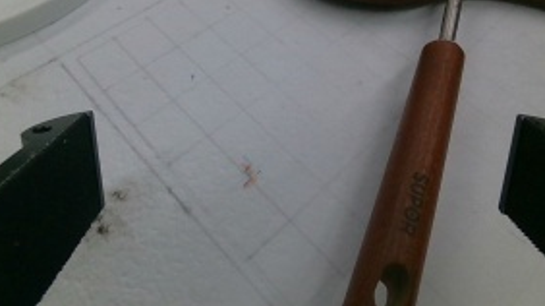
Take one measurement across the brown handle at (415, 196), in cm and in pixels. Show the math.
Physical span ≈ 1.7 cm
Edge pixels: (382, 186), (435, 203)
Span in pixels = √((435 - 382)² + (203 - 186)²) = 56 px
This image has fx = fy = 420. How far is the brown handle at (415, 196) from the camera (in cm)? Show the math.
Distance from the camera = focal length × physical span / span in pixels = 420 × 1.7 / 56 = 12.8 cm
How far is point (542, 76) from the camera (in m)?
0.20
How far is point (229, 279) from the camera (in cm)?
14.2
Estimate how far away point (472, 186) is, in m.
0.17
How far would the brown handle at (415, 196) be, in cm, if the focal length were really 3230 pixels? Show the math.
Distance from the camera = focal length × physical span / span in pixels = 3230 × 1.7 / 56 = 98.1 cm
